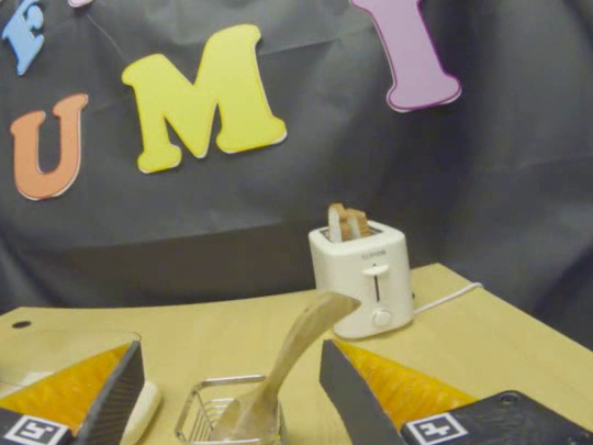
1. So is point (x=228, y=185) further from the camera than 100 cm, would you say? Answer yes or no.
no
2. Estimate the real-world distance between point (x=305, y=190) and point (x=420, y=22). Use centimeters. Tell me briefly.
45.3 cm or so.
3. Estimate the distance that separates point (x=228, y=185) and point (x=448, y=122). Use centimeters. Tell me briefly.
About 45.7 cm.
